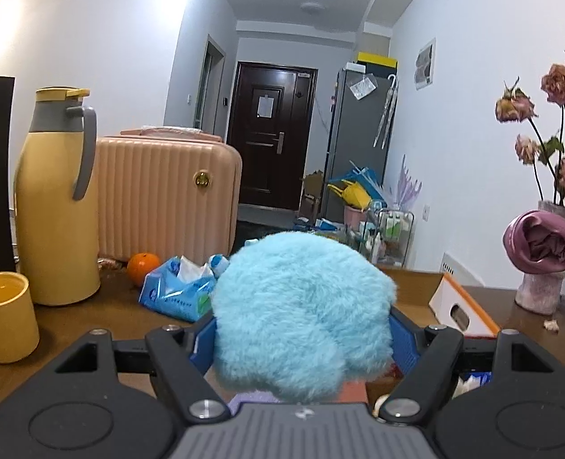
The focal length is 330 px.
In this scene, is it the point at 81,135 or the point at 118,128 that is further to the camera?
the point at 118,128

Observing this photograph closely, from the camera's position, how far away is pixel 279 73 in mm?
4488

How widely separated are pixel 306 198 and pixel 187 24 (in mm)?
2768

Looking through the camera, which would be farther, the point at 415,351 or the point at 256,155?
the point at 256,155

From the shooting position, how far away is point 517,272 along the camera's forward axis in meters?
0.940

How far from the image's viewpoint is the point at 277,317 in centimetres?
12.2

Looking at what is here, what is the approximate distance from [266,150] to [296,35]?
5.744 feet

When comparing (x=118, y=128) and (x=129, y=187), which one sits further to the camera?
(x=118, y=128)

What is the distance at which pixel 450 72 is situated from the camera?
1631 millimetres

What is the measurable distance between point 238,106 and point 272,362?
194.56 inches

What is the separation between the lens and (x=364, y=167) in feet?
9.964

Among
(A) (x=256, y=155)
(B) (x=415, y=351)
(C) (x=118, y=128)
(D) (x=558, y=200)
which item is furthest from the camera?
(A) (x=256, y=155)

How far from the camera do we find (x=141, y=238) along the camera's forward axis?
22.25 inches

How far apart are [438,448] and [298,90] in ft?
16.228

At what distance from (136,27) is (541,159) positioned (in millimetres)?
3089

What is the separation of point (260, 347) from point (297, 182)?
4.823 m

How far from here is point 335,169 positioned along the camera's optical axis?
10.039 feet

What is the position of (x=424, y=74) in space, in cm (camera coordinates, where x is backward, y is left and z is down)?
(-201.9, -98.4, -109.4)

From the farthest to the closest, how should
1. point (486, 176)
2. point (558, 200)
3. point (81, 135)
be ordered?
point (486, 176)
point (558, 200)
point (81, 135)

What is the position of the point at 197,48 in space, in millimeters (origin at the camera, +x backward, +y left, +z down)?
(-2917, 876, -1790)

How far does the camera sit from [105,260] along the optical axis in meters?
0.569

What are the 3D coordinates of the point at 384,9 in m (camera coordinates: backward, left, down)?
(-2.780, -1.001, -2.267)

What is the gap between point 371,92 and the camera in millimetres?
2866
